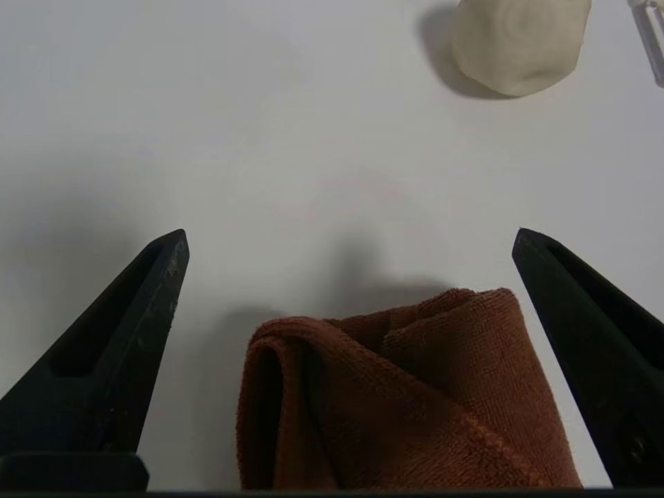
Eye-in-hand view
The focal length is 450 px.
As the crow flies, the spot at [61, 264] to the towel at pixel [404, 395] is 16 centimeters.
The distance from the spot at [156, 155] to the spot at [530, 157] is 19 centimeters.
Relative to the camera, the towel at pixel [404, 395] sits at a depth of 14 centimeters.
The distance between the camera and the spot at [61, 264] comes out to 19 centimeters.
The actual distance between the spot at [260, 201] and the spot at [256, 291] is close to 4 centimeters.
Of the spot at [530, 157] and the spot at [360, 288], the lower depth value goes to the spot at [360, 288].
